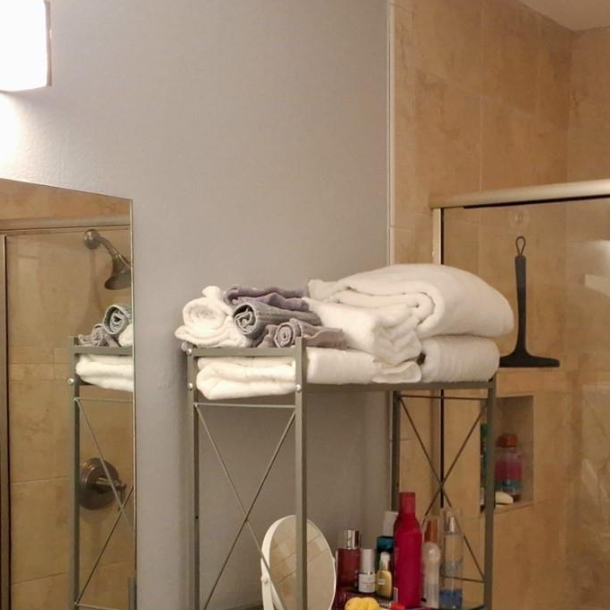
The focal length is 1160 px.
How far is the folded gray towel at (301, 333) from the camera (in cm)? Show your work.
Endpoints: (256, 343), (347, 343)
Physical span: about 14.5 cm
Span in pixels = 347 - 256 = 91 px
Depth = focal length * physical span / span in pixels = 1160 * 14.5 / 91 = 184.8 cm
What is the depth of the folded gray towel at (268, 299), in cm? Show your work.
Endpoints: (224, 294), (306, 301)
Physical span: about 13.9 cm
Span in pixels = sqrt((306 - 224)^2 + (301 - 294)^2) = 82 px
Depth = focal length * physical span / span in pixels = 1160 * 13.9 / 82 = 196.6 cm
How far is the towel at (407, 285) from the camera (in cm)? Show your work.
Endpoints: (309, 296), (507, 299)
Physical span: about 37.4 cm
Span in pixels = sqrt((507 - 309)^2 + (299 - 296)^2) = 198 px
Depth = focal length * physical span / span in pixels = 1160 * 37.4 / 198 = 219.1 cm
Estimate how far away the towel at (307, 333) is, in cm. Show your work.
Endpoints: (257, 343), (346, 343)
Physical span: about 14.4 cm
Span in pixels = 346 - 257 = 89 px
Depth = focal length * physical span / span in pixels = 1160 * 14.4 / 89 = 187.7 cm
